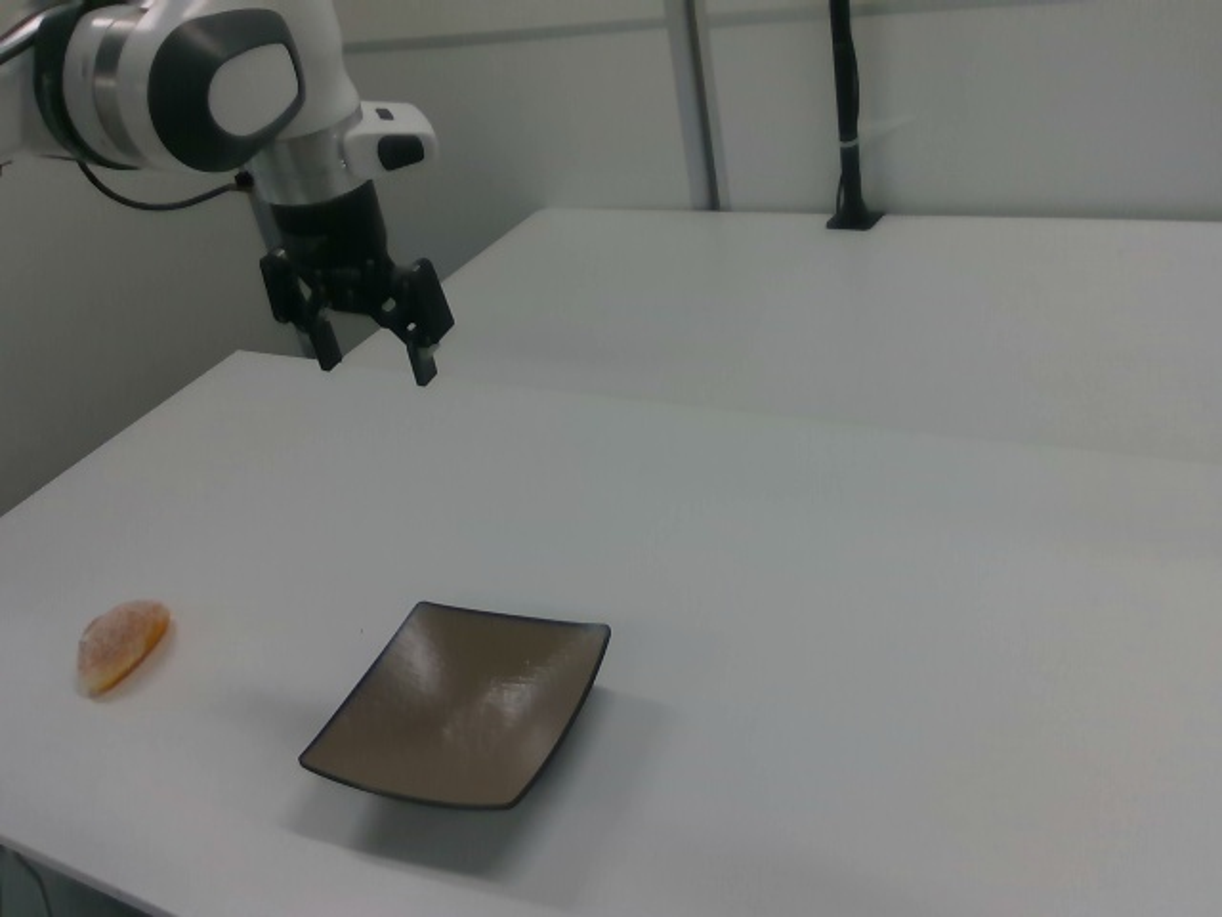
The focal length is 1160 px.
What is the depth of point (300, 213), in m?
0.817
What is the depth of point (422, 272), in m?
0.852
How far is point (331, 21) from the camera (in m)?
0.757
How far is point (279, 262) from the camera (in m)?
0.893
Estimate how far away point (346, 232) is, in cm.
82.2
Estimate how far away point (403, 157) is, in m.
0.813
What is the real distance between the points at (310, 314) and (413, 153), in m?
0.163
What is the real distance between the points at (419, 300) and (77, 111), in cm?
25.5
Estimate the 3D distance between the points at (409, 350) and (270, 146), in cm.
18.7
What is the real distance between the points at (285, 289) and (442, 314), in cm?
13.2
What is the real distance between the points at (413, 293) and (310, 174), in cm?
11.2
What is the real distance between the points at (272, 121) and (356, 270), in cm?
16.5
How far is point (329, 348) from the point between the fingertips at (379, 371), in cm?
4.6
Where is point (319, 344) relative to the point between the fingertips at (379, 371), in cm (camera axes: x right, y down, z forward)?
-4.6, -2.1, -0.6
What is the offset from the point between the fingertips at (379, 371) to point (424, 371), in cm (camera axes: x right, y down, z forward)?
4.2, 0.2, -3.2
